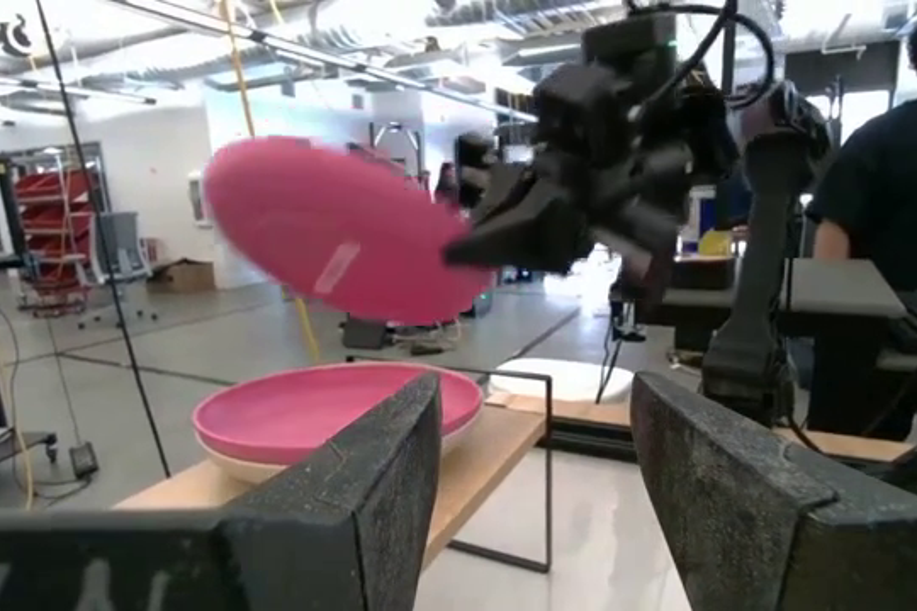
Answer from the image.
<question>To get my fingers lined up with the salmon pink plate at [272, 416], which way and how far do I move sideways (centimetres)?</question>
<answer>16.5 centimetres to the left.</answer>
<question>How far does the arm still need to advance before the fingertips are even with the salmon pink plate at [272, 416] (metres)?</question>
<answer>0.241 metres.</answer>
